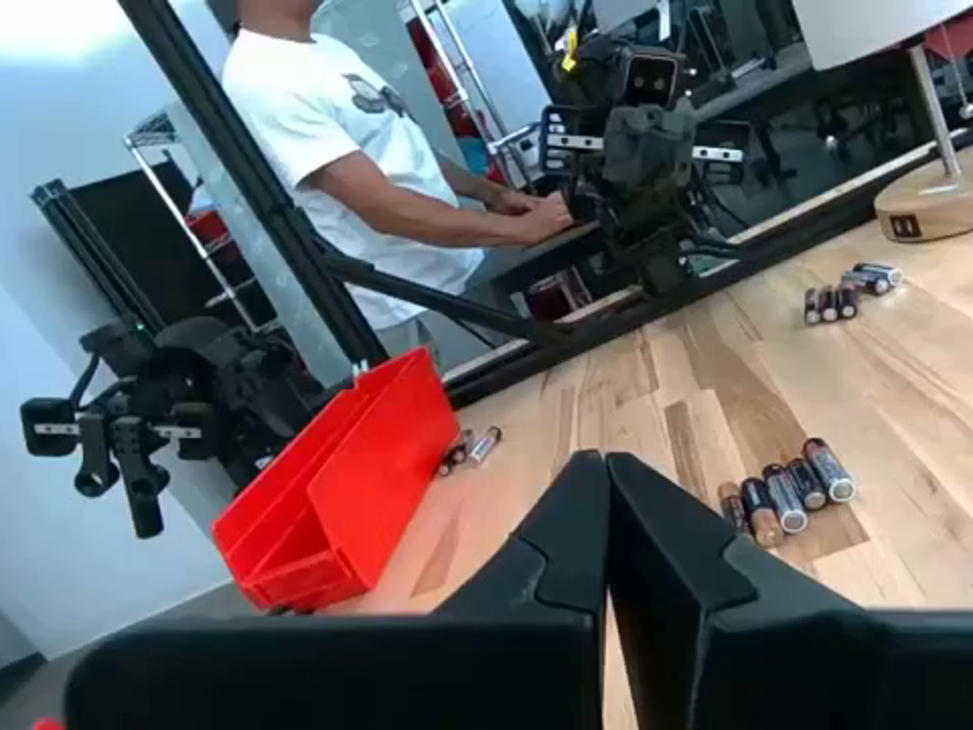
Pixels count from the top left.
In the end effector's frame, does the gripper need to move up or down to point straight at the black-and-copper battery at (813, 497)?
Move the gripper down.
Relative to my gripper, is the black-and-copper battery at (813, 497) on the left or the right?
Should be right.
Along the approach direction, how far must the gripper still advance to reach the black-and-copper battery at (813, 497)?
Close to 0.212 m.
